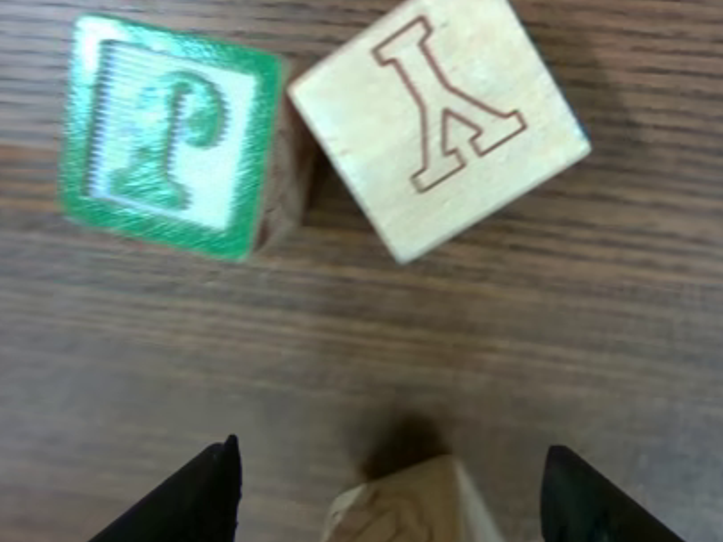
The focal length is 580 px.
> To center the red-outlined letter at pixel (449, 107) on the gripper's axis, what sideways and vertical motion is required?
8 mm right and 58 mm up
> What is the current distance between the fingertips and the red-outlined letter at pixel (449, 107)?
about 59 mm
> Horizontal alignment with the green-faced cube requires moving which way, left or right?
left
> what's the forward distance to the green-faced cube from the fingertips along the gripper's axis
about 8 mm
